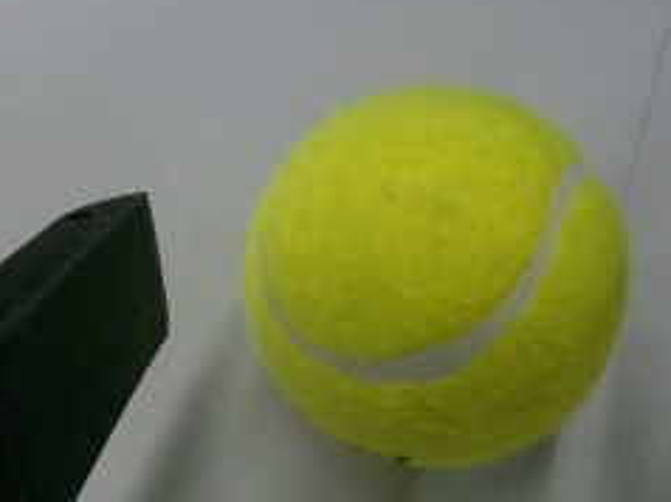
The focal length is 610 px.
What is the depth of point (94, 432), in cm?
7.6
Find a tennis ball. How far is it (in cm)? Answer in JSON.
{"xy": [438, 249], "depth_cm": 8.0}
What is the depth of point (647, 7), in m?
0.223
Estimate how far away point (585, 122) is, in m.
0.190
